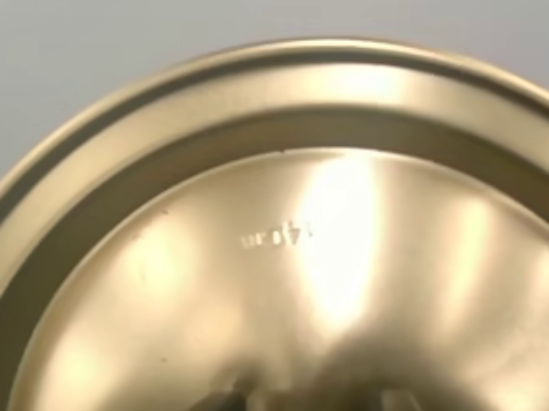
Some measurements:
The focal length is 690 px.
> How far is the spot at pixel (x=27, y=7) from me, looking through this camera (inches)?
14.4in
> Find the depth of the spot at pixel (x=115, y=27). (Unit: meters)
0.352m
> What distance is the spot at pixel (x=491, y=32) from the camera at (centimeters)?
32.2cm
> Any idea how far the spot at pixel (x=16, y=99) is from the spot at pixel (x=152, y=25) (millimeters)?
79mm
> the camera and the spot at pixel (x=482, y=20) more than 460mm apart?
Nope
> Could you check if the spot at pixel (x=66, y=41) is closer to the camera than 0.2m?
Nope
